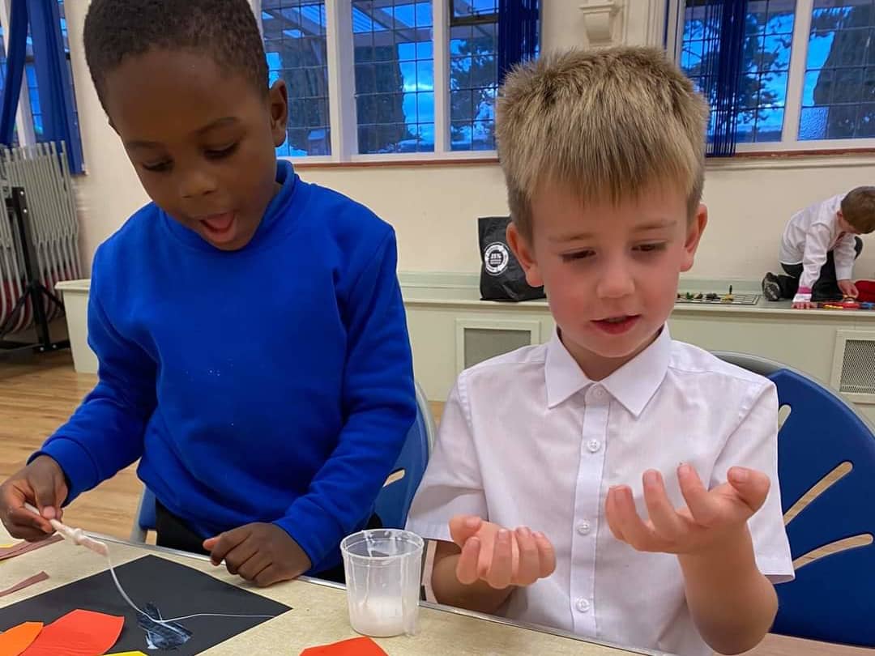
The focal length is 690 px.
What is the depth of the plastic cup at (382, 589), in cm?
60.4
